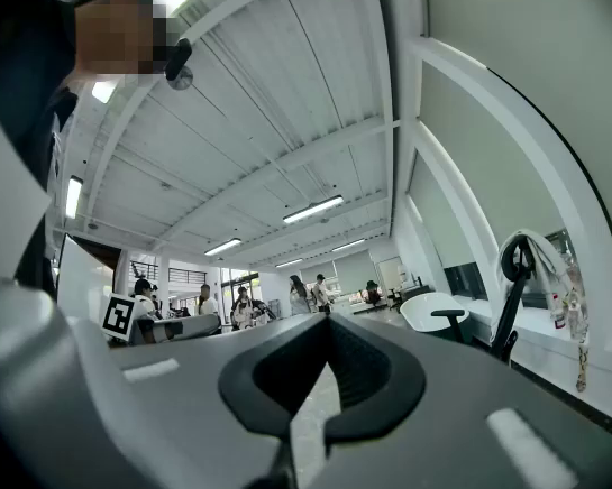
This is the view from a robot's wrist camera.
Find the distance between point (297, 208) and the camera.
About 3.28 metres
In this picture, how far from the camera is point (477, 227)?
About 0.88 metres
depth of point (384, 157)
About 2.23 metres
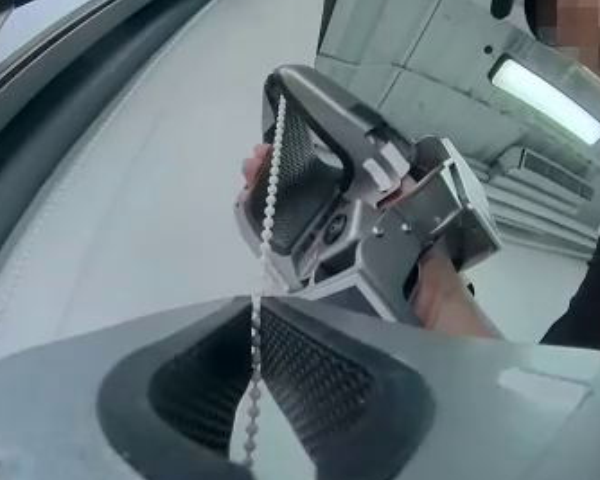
Find the distance between point (205, 180) and the camera.
About 0.24 metres
In this picture, how far from the camera is point (493, 205)?
About 2.08 metres
depth of point (302, 412)
About 0.10 metres
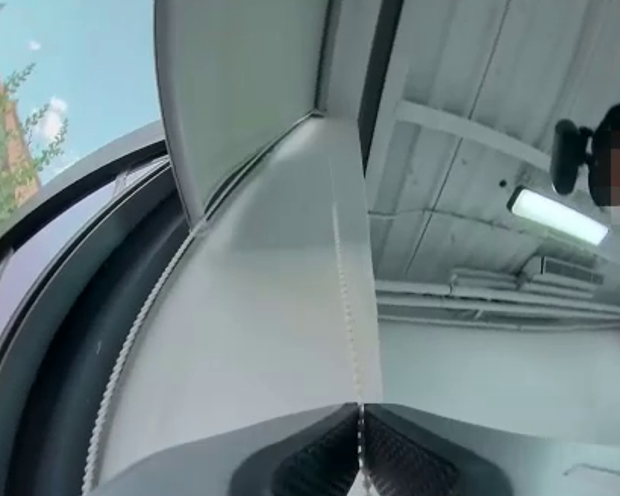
Find the distance between point (153, 398) and the camera.
About 0.15 metres
In this picture, how far from the camera is point (431, 267)?
About 1.88 metres
depth of point (405, 328)
About 1.81 metres
